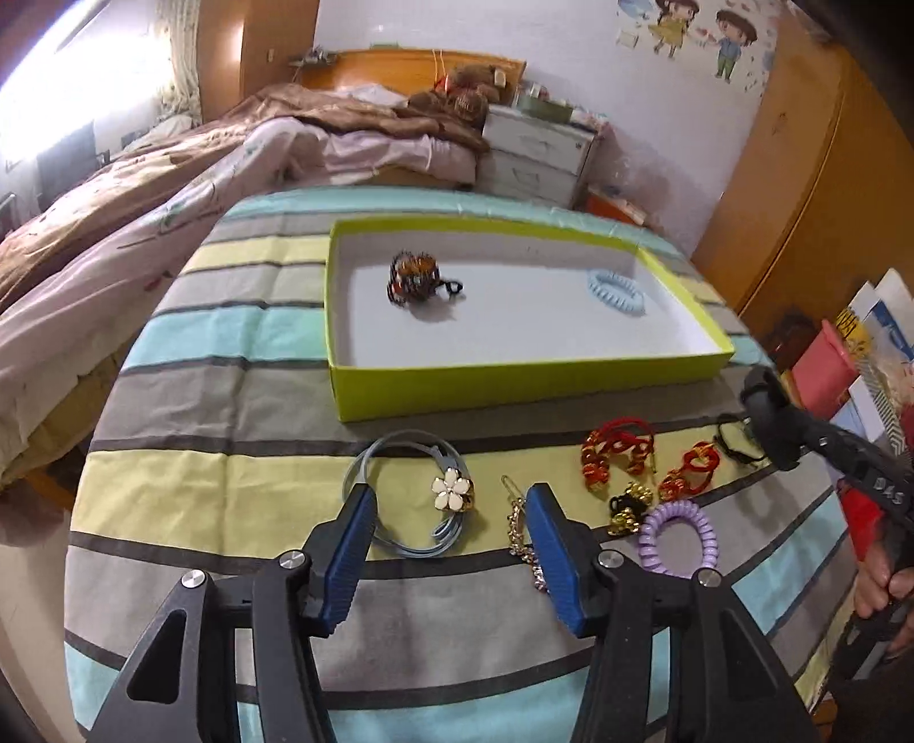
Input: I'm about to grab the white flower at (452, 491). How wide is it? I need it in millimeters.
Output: 15 millimeters
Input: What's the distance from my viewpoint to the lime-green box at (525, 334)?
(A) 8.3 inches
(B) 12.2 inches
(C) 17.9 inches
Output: (A) 8.3 inches
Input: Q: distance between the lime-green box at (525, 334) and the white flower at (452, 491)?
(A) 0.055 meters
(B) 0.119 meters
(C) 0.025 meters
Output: (B) 0.119 meters
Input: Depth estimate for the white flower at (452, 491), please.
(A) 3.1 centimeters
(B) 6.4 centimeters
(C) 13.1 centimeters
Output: (C) 13.1 centimeters
